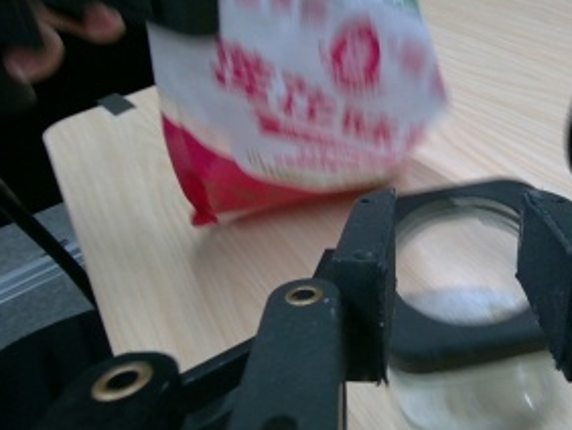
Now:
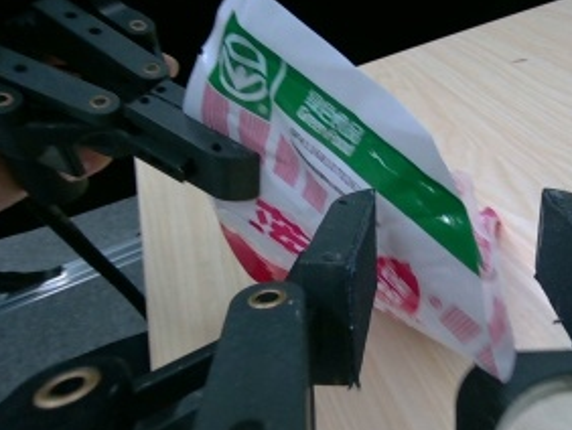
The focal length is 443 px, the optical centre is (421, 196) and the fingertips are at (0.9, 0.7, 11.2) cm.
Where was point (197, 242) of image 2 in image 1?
[127, 203]
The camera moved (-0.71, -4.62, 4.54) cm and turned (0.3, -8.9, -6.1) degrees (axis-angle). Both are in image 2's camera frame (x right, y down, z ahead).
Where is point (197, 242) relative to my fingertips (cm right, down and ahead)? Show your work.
Same point in image 1: (127, 203)
Lens distortion: small
Corrected for the turn = (127, 203) rotated by (-0.3, 8.9, 6.1) degrees = (218, 179)
Parallax in y = 179 - 242 = -63 px
Pixels from centre = 179 - 196 = -17 px
Depth = (focal length × move down - pixels from centre × move ahead) / parallax = (443 × (-4.62) - (-17) × 4.54) / (-63) = (-2046.66 - (-77.18)) / (-63) = -1969.48 / (-63) = 31.3 cm
Right of the camera = (x - centre x) × depth / focal length = (197 - 421) × 31.3 / 443 = -15.8 cm
Down from the camera = (y - centre y) × depth / focal length = (242 - 196) × 31.3 / 443 = 3.3 cm
From the fingertips = (right, down, depth) - fingertips = (-15.8, 3.3, 31.3) - (0.9, 0.7, 11.2) = (-16.7, 2.6, 20.1) cm
Between the fingers? no
